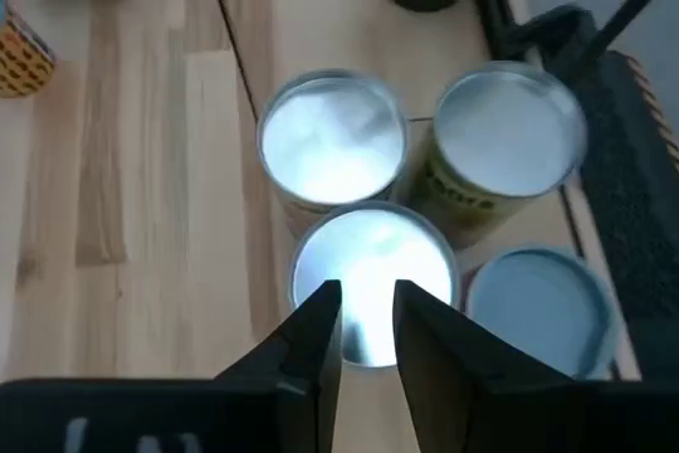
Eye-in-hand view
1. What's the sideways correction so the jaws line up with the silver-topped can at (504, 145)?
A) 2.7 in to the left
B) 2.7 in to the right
B
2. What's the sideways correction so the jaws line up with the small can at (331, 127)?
0.4 in to the left
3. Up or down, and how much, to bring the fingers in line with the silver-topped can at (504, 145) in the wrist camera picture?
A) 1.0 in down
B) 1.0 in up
B
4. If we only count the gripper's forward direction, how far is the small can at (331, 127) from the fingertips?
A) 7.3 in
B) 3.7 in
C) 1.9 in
B
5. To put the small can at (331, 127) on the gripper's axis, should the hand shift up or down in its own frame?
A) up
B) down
A
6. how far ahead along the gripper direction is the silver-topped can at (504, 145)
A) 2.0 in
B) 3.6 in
B
